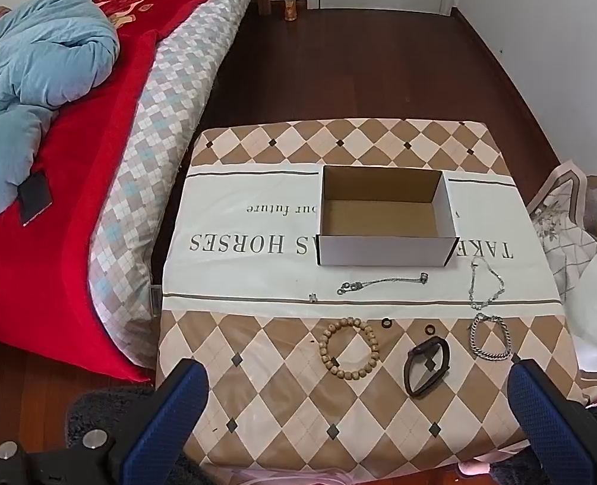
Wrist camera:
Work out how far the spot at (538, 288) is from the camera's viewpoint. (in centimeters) The spot at (538, 288) sits about 44.4cm away.
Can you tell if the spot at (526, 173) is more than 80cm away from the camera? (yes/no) yes
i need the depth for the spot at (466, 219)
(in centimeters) The depth is 51.8cm.
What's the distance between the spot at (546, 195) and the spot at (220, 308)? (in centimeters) Best guess: 80.4cm.
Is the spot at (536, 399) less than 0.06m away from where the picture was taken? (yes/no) no
